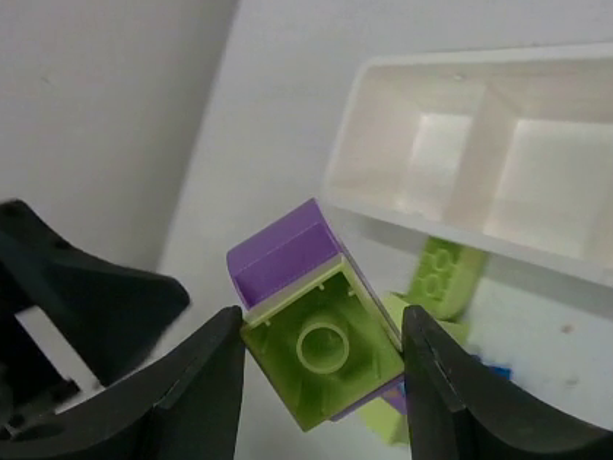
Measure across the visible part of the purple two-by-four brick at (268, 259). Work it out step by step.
Real size ≈ 3.1 cm
Edge pixels: (233, 281), (328, 225)
Apparent size = sqrt((328 - 233)^2 + (281 - 225)^2) = 110 px
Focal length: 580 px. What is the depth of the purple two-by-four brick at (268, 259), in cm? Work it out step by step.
Distance = focal length * real size / apparent size = 580 * 3.1 / 110 = 16.3 cm
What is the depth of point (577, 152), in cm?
30.6
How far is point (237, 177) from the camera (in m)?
0.604
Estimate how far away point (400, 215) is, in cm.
31.3
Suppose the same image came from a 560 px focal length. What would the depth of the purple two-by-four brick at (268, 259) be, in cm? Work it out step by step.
Distance = focal length * real size / apparent size = 560 * 3.1 / 110 = 15.8 cm
